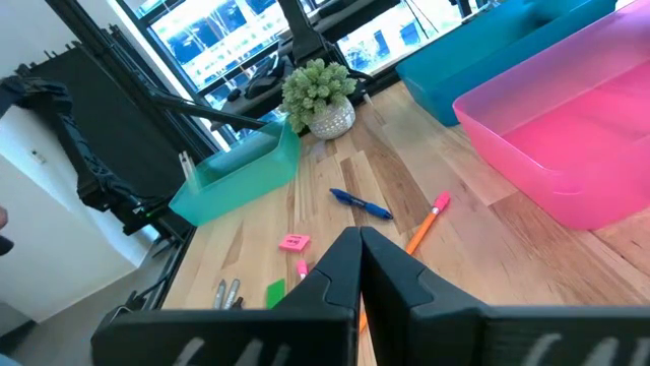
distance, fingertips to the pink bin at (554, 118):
14 in
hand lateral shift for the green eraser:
3 in left
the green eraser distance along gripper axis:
8 in
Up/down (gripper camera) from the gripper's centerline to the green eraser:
down
